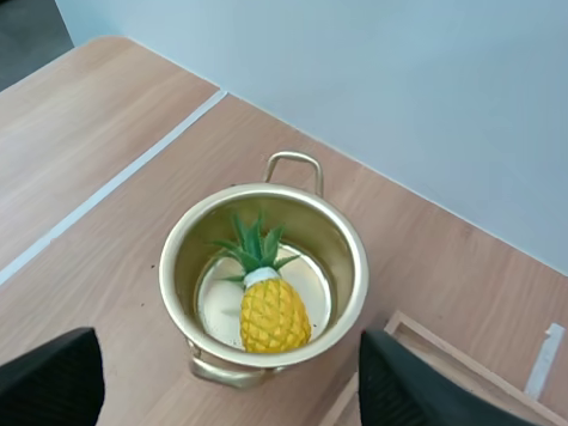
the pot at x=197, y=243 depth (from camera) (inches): 16.1
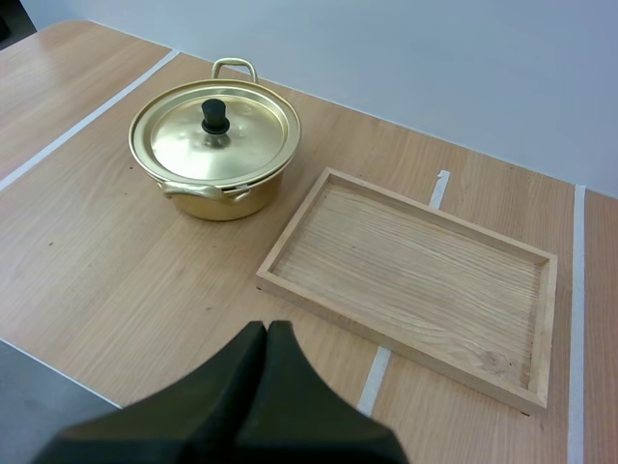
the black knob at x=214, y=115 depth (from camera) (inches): 14.1
